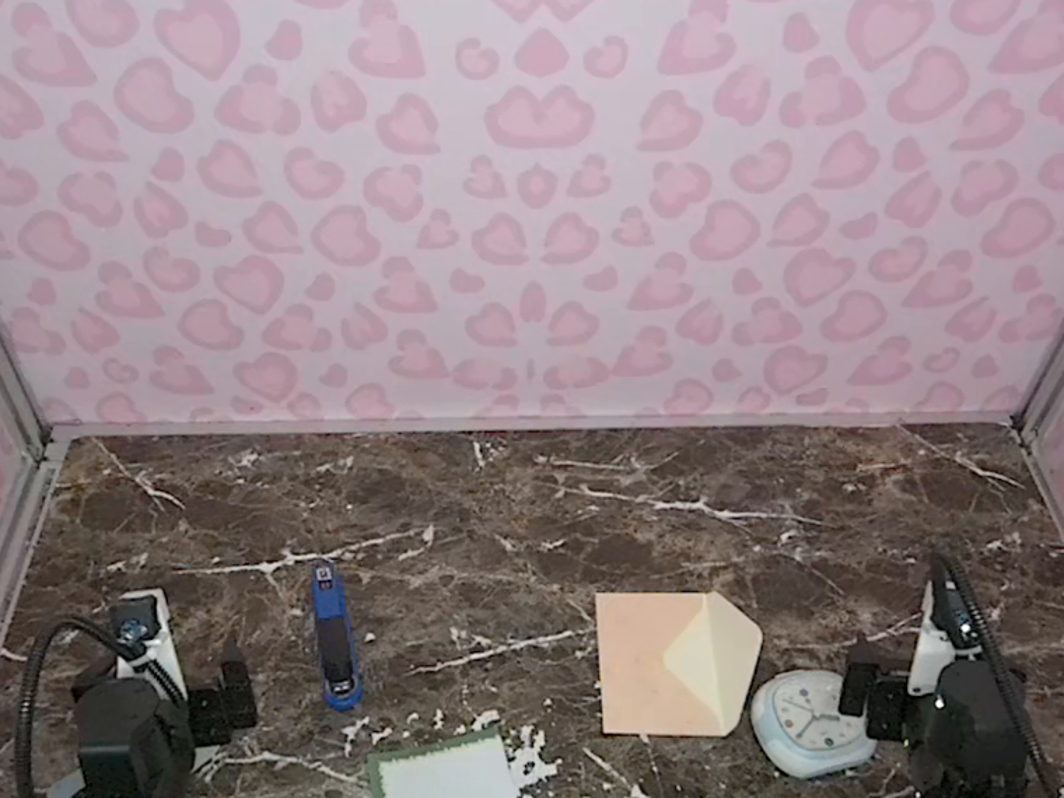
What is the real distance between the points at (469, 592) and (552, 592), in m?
0.086
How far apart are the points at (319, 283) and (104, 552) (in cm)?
36.8
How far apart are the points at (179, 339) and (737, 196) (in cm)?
61.8
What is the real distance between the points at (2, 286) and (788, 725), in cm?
91.8
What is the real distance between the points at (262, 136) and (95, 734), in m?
0.585
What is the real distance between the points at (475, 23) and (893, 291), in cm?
53.3
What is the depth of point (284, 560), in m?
1.111
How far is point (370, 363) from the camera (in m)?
1.201
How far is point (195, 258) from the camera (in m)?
1.097
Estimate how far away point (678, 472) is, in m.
1.185
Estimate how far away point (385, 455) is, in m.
1.209
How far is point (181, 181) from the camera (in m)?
1.027
